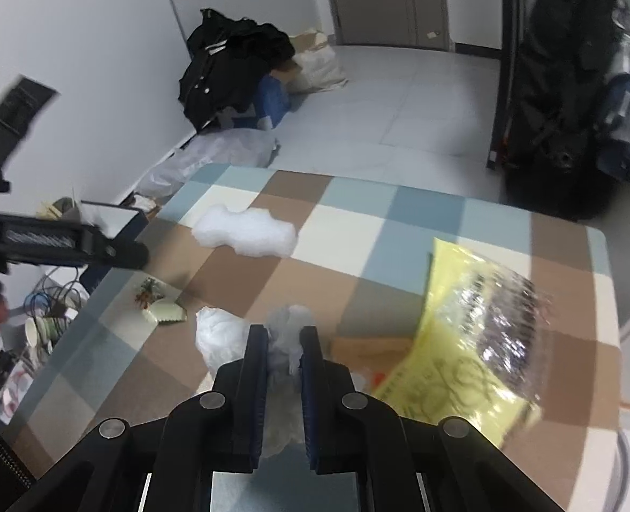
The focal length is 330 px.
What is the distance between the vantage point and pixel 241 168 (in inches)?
13.92

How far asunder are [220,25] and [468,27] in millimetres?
1667

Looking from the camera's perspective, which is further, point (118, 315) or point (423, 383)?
point (118, 315)

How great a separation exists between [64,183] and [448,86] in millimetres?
1711

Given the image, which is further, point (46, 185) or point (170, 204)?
point (46, 185)

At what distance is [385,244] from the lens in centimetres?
25.5

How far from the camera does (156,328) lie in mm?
233

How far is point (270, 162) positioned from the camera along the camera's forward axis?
1.128 metres

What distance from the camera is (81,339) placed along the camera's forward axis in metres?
0.231

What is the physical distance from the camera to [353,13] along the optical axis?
1901 millimetres

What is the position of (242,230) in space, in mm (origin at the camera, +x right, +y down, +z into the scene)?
(-57, -20, 258)

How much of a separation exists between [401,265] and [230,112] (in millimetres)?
1285

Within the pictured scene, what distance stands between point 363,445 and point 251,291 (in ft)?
0.621

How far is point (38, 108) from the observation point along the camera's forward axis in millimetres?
118

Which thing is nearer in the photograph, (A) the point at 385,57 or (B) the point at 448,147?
(B) the point at 448,147

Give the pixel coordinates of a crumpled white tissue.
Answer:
(217,336)

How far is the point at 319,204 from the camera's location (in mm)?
295

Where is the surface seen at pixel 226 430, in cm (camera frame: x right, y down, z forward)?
(-2.1, 4.3, 7.1)
